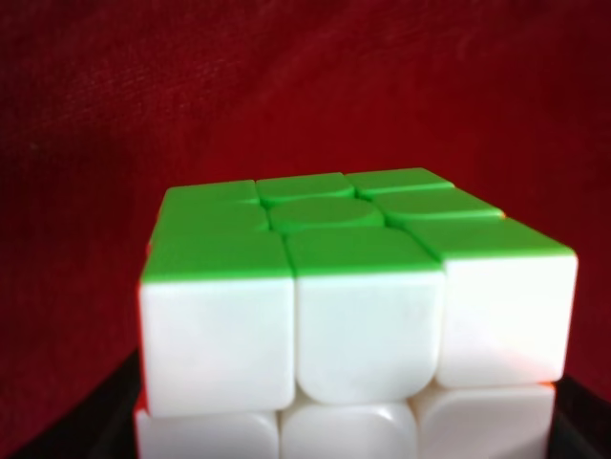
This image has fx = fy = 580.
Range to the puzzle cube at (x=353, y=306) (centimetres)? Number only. 7.0
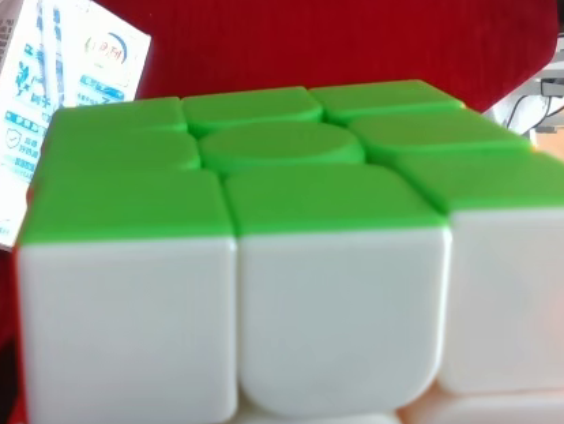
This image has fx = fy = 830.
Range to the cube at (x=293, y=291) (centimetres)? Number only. 6.9
